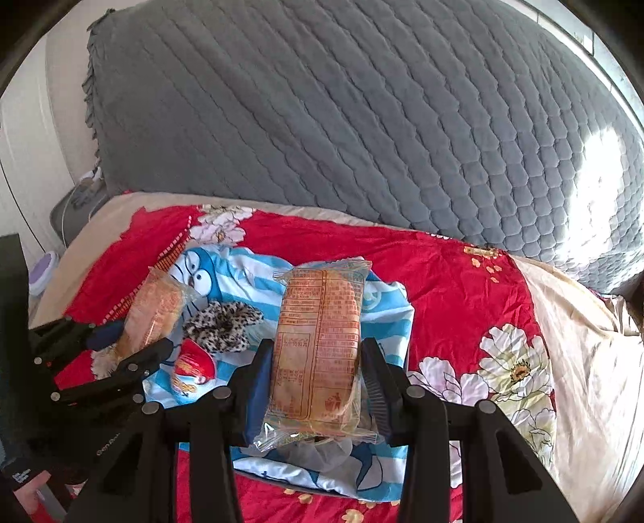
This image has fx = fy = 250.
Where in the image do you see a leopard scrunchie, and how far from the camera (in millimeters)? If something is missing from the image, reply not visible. x=222, y=323, 256 mm
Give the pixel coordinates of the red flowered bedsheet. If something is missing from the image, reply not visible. x=463, y=289
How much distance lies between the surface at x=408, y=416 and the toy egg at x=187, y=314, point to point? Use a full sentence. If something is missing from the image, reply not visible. not visible
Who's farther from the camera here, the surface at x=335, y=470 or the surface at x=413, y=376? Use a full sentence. Checking the surface at x=335, y=470 against the surface at x=413, y=376, the farther from the camera turns out to be the surface at x=413, y=376.
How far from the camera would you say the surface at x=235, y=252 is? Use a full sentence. The camera sees the surface at x=235, y=252 at a depth of 299 mm.
